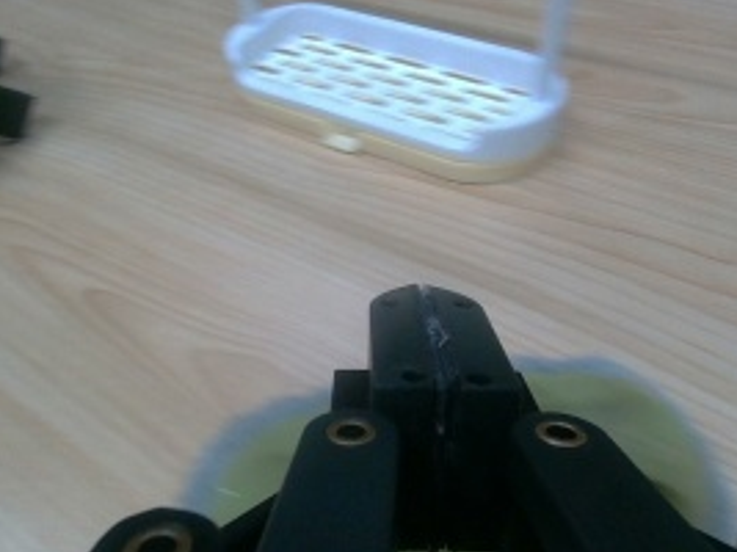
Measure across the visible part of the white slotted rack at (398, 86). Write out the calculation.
Actual size ≈ 15.3 cm
Edges: (236, 81), (567, 81)
Size in pixels = 567 − 236 = 331 px
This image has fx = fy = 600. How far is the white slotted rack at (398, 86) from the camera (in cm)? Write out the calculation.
Depth = focal length × actual size ÷ size in pixels = 600 × 15.3 ÷ 331 = 27.7 cm
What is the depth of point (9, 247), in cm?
25.5
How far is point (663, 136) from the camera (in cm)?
26.0
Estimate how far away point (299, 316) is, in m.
0.217
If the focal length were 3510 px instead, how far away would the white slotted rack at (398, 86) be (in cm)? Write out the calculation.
Depth = focal length × actual size ÷ size in pixels = 3510 × 15.3 ÷ 331 = 162.2 cm
